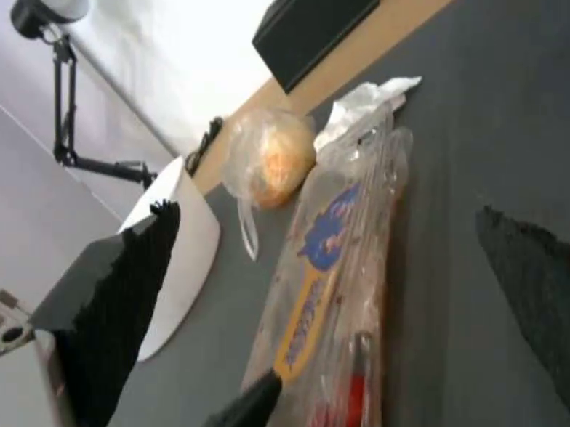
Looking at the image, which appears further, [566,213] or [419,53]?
[419,53]

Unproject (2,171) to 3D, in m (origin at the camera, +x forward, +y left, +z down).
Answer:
(1.112, 0.867, -0.098)

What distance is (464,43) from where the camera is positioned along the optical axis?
31.8 cm

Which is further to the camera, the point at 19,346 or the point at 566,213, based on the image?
the point at 566,213

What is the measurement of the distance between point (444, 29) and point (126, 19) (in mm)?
809

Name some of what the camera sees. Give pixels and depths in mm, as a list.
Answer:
- tray (333, 279): 217 mm

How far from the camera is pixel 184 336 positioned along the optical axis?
16.80 inches

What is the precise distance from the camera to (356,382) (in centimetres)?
18.6

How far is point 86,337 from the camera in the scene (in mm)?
75

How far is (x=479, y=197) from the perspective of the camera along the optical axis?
0.220 metres

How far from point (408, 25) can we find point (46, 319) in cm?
45.1

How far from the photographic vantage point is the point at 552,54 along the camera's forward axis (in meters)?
0.235

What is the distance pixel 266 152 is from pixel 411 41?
19.2 cm

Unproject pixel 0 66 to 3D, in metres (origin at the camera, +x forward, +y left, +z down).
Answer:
(1.081, 0.848, -0.330)

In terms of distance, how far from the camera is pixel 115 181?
125.0 cm

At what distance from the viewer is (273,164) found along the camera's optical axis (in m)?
0.403

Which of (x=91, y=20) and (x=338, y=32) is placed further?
(x=91, y=20)

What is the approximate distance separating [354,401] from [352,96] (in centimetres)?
25.8
